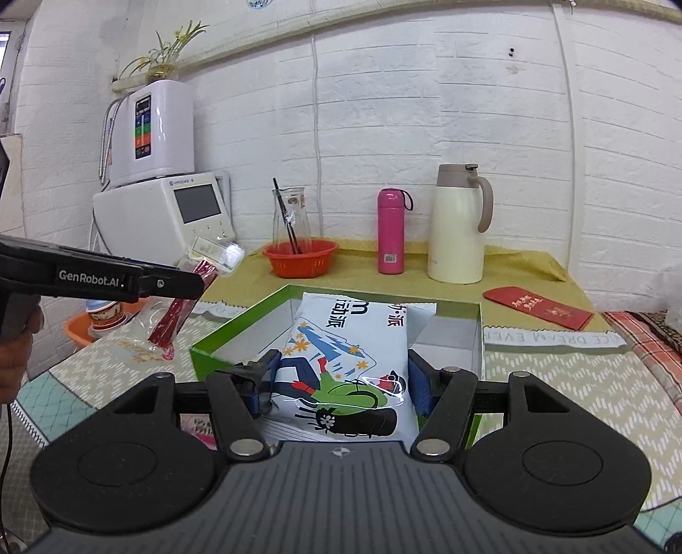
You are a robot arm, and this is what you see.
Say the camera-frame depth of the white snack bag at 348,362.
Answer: About 12.7 cm
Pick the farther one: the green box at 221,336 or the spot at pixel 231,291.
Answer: The spot at pixel 231,291
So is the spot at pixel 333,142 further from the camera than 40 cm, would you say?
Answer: Yes
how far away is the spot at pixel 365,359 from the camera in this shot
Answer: About 12.7 cm
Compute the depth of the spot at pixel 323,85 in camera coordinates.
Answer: About 73.8 cm
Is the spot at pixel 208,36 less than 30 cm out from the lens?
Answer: No
